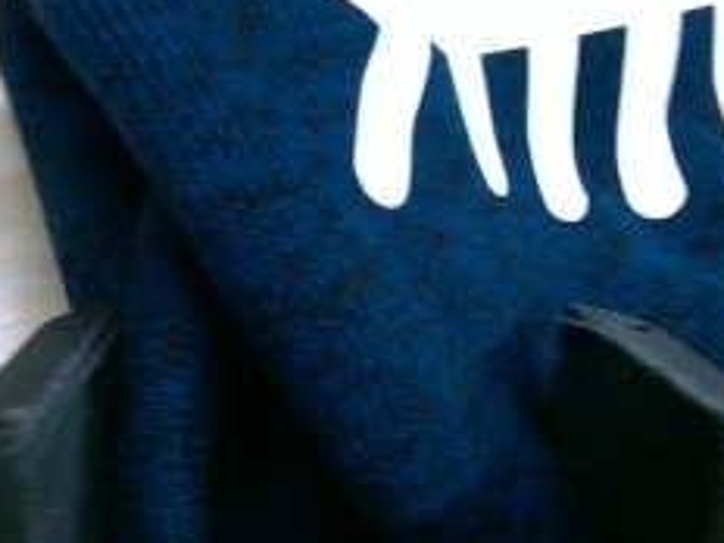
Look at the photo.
1. Is it the case that the spot at pixel (503, 166) lies farther from the camera than the spot at pixel (282, 145)? Answer in JSON.
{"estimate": true}
2. Tell me which of the spot at pixel (572, 313) and the spot at pixel (135, 307) sits nearer to the lens. Answer in JSON.
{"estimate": "spot at pixel (135, 307)"}
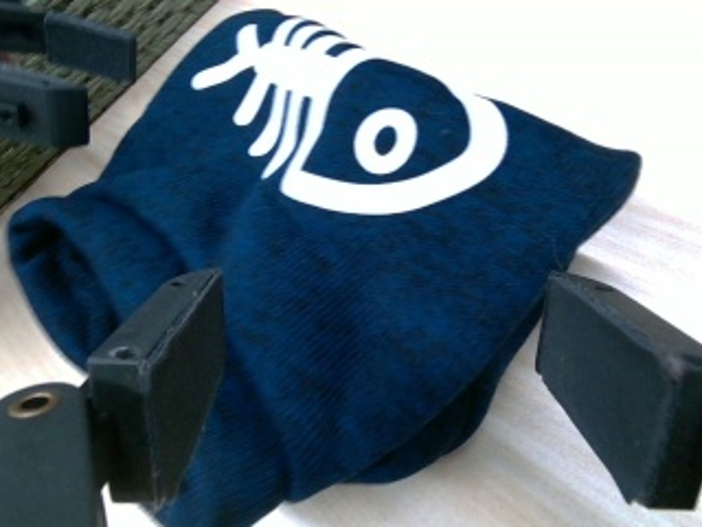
3. Is it the case that the spot at pixel (183, 460) lies farther from the camera than the spot at pixel (367, 418)? Answer in JSON.
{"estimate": false}
4. Tell me which of the spot at pixel (562, 69) and the spot at pixel (295, 119) sits nearer to the lens. Answer in JSON.
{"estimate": "spot at pixel (295, 119)"}
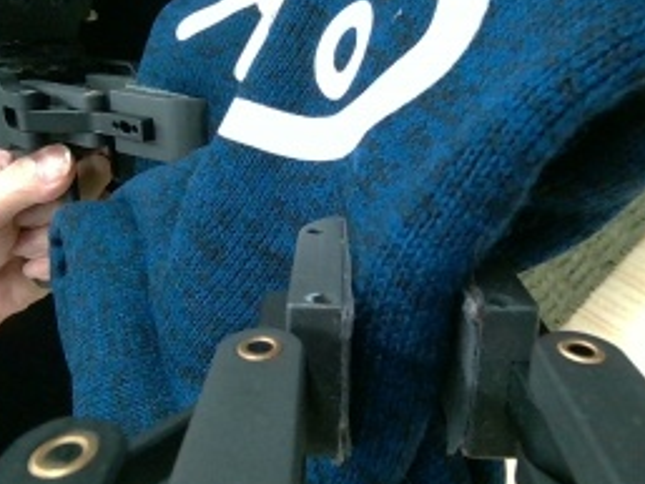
5. Is it the case that the spot at pixel (16, 91) lies farther from the camera than the spot at pixel (540, 89)? Answer in JSON.
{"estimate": true}
6. Tell me which of the spot at pixel (292, 352) and the spot at pixel (171, 344) sits nearer to the lens. Answer in JSON.
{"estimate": "spot at pixel (292, 352)"}
